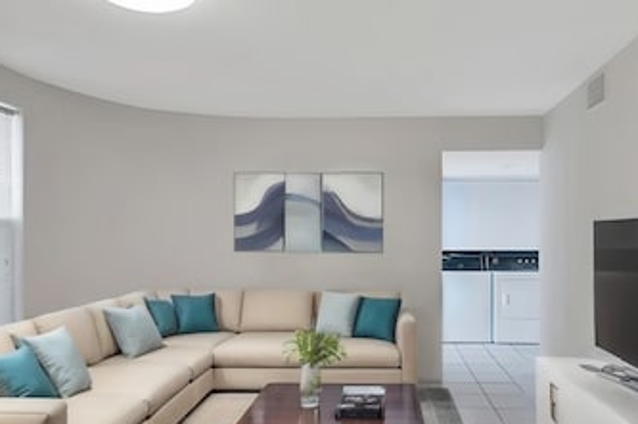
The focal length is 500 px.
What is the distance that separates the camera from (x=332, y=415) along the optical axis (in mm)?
2731

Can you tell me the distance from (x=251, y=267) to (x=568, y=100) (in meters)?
3.23

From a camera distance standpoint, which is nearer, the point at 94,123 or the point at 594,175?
the point at 594,175

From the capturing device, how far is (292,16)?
8.64 ft

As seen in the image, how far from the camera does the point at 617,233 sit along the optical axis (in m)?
2.49

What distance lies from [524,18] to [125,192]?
12.8ft

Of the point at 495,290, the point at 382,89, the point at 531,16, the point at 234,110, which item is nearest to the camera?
the point at 531,16

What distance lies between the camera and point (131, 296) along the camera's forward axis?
175 inches

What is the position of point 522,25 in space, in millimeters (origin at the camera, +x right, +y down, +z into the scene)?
(1099, -993, 2600)

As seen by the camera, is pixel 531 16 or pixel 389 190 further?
pixel 389 190

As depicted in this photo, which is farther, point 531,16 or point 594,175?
point 594,175

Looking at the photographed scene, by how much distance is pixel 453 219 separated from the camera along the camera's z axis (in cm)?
662

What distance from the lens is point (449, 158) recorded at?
5.15 m

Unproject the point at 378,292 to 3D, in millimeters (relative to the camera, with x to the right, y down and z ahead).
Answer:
(585, 763, 4660)

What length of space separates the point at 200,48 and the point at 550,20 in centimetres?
205

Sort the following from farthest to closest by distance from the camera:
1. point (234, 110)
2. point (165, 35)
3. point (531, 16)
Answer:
1. point (234, 110)
2. point (165, 35)
3. point (531, 16)

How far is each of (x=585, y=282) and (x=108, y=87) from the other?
395 cm

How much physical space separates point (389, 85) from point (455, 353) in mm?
3419

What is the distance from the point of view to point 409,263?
189 inches

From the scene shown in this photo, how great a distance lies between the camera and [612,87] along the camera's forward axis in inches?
118

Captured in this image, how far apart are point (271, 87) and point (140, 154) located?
1.79 metres

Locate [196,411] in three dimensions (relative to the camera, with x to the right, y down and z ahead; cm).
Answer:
(-88, 147, 378)

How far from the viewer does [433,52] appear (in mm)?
3055
